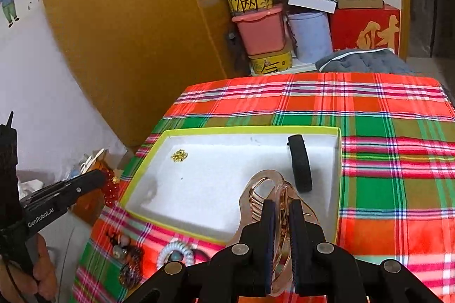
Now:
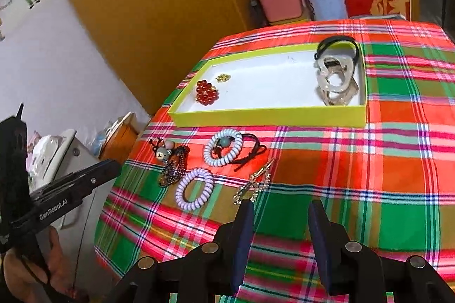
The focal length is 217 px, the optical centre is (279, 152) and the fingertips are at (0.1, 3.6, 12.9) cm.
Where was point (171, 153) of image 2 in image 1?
[126, 253]
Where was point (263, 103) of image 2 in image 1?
[221, 202]
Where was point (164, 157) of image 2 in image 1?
[121, 257]
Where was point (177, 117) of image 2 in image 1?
[130, 208]
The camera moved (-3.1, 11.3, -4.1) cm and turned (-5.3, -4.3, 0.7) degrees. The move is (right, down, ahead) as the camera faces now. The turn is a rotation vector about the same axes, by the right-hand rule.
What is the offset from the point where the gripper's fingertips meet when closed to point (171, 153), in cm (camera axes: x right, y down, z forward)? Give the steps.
Match in image 1: (126, 253)
Lens distortion: too large to triangulate
Depth ≈ 27.9 cm
Right of the camera ≈ -15.3 cm
Down from the camera ≈ 0.2 cm
From the fingertips = (right, down, depth) − fingertips = (-15.3, 0.2, 27.9) − (0.1, 3.6, 12.9) = (-15.4, -3.4, 15.0) cm
Between the fingers? no
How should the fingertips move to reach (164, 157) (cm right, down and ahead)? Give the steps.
Match in image 1: (121, 257)
Lens distortion: too large to triangulate
Depth ≈ 27.2 cm
Right of the camera ≈ -16.0 cm
Down from the camera ≈ 0.7 cm
From the fingertips = (right, down, depth) − fingertips = (-16.0, 0.7, 27.2) − (0.1, 3.6, 12.9) = (-16.1, -2.9, 14.3) cm
Between the fingers? no
